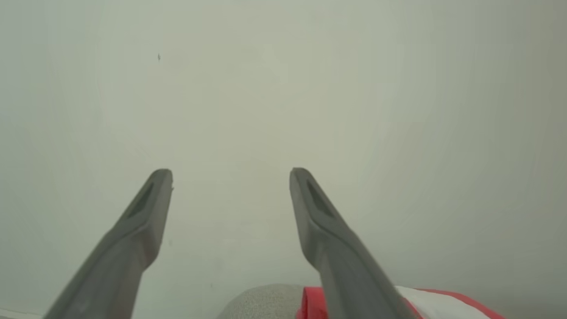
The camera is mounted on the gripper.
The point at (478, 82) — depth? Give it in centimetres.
51.3 centimetres.
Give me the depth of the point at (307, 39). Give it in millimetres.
459 millimetres.
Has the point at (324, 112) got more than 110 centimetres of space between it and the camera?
No.
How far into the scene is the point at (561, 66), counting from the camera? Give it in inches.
20.6 inches.
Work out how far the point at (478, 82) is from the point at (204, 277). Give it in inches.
22.5 inches.
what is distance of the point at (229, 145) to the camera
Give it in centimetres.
47.8 centimetres.
